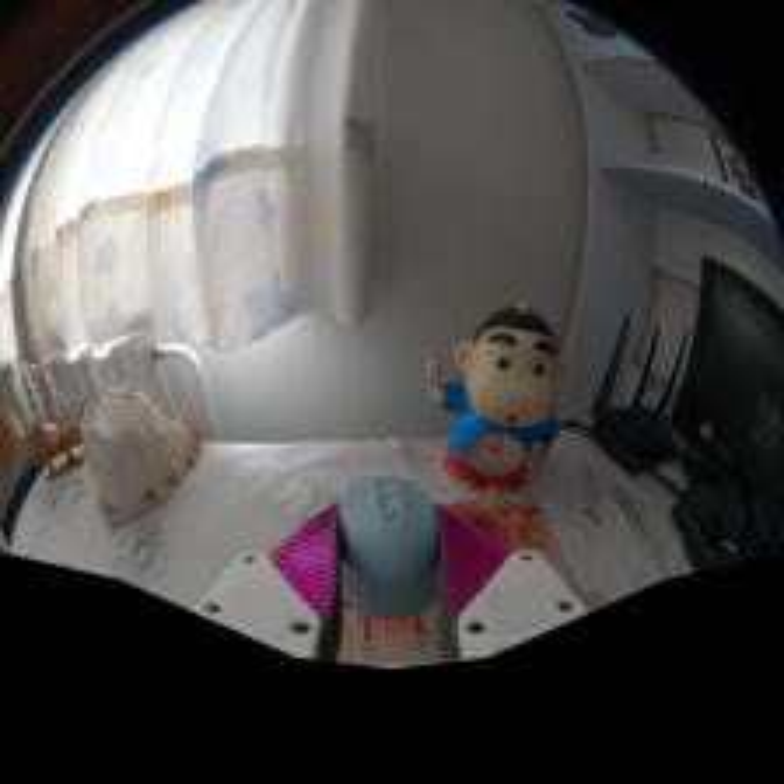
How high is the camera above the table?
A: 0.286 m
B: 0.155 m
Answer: A
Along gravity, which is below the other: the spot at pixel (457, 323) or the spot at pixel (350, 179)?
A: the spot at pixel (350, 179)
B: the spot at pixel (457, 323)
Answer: B
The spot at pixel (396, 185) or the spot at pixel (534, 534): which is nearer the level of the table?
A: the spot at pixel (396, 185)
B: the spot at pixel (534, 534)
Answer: B
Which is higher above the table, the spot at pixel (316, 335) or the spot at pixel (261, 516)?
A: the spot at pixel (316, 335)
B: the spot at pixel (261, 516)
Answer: A
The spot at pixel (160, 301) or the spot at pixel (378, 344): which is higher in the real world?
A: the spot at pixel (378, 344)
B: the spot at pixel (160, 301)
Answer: B
